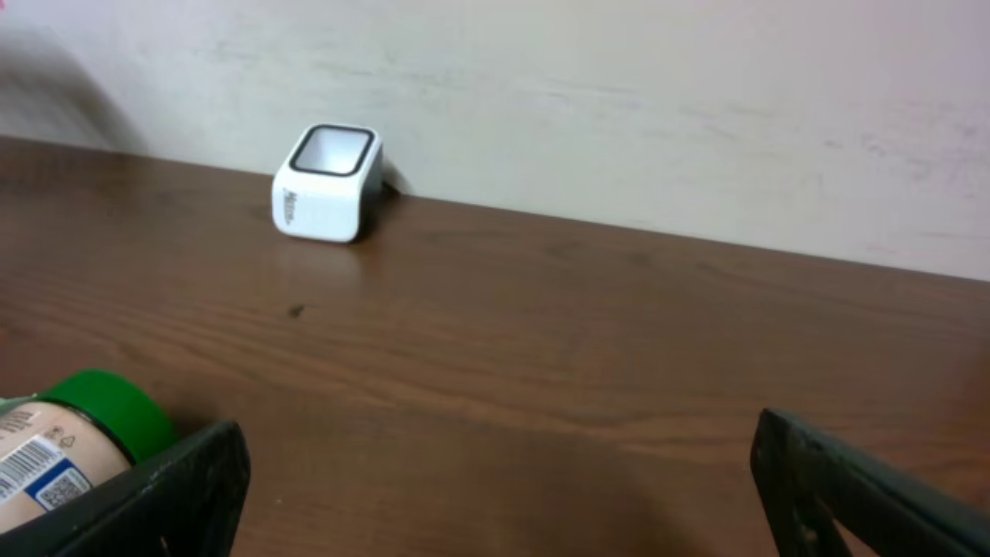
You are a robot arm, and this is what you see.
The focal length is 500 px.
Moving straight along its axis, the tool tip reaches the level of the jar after ninety-five millimetres.
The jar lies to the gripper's left.
